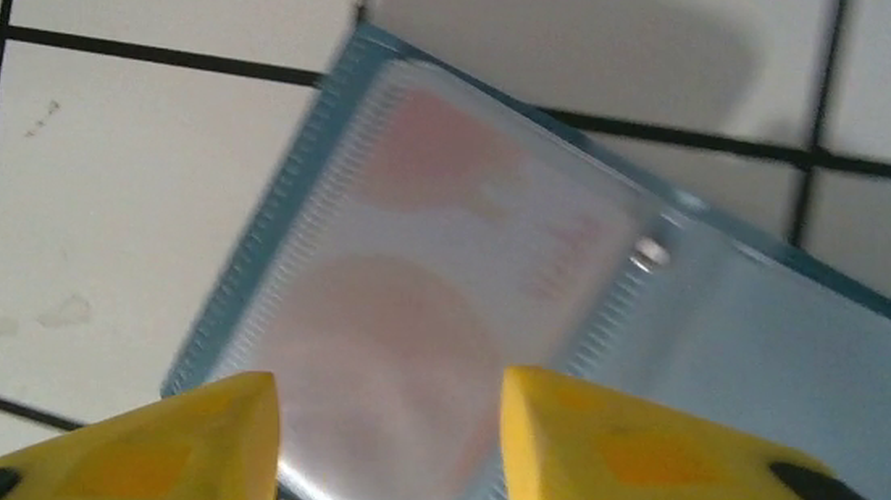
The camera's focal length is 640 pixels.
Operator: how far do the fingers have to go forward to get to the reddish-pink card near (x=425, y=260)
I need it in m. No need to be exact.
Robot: 0.05 m.
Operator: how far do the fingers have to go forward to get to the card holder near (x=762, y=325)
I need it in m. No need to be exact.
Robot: 0.03 m.
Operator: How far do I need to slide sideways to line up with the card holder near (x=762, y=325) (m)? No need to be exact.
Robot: Right 0.08 m.
